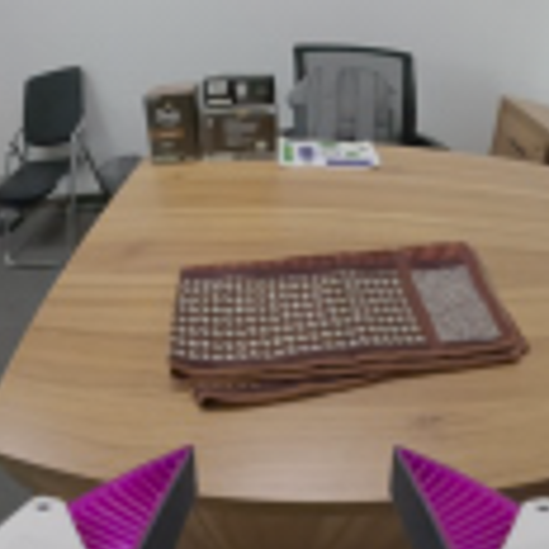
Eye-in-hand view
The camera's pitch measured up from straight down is 51 deg.
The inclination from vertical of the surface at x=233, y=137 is 4 deg.
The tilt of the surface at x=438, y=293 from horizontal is 3 deg.
